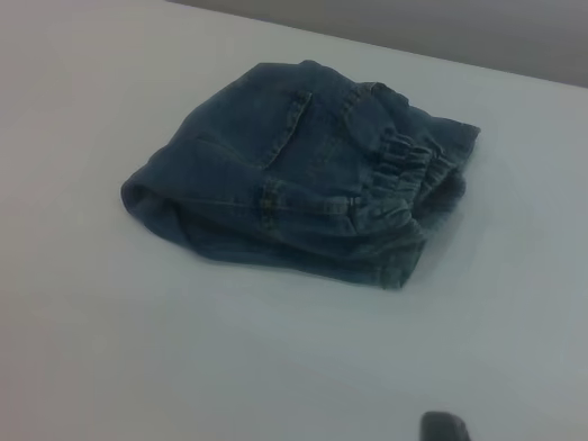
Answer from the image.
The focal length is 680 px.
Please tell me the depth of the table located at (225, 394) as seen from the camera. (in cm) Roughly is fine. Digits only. 50
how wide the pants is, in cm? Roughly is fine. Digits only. 25
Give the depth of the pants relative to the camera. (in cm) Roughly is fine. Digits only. 56
